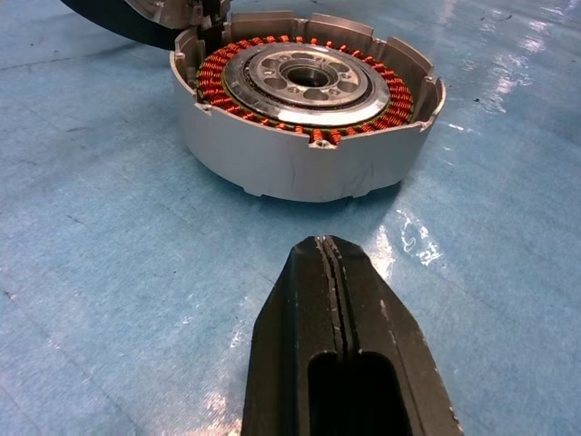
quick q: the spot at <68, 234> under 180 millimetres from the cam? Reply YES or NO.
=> YES
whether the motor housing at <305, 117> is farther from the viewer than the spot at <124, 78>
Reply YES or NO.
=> NO
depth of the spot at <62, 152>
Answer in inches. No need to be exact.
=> Depth: 5 inches.
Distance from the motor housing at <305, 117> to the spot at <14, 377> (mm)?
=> Looks like 100 millimetres.
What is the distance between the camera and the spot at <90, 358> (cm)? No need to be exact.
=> I'd say 8 centimetres.
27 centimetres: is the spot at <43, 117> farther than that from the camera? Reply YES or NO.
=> NO
